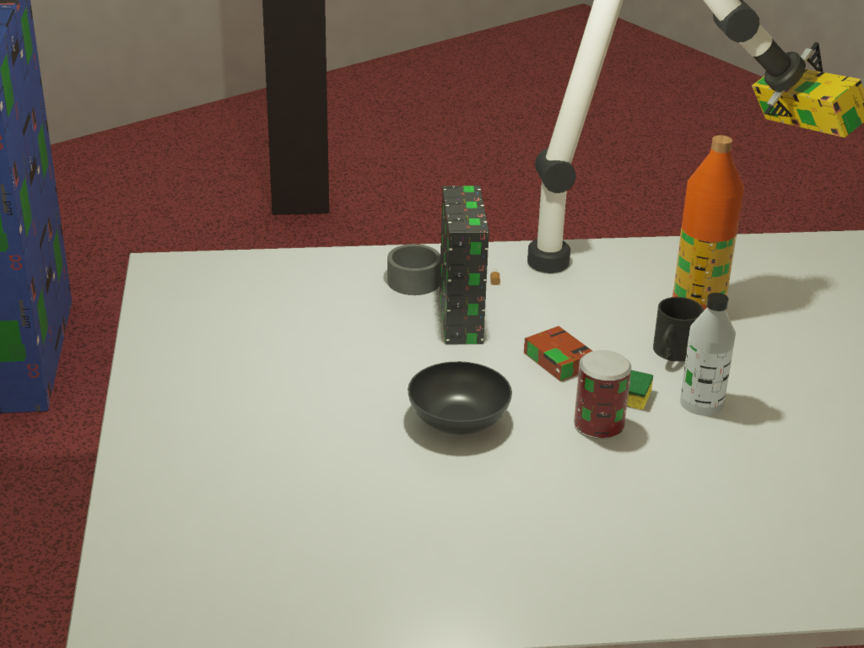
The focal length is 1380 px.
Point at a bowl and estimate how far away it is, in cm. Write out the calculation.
Pixel: (459, 396)
Edge pixels: (409, 397), (510, 397)
Span in the image = 510 - 409 = 101 px
Real span ≈ 14.8 cm
Depth = focal length * real span / span in the image = 1380 * 14.8 / 101 = 202.2 cm
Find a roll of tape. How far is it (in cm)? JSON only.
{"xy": [413, 269], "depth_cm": 229.6}
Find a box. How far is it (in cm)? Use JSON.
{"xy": [818, 102], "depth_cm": 225.5}
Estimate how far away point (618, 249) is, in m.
2.47
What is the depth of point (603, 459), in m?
1.96
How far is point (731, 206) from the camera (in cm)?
214.7
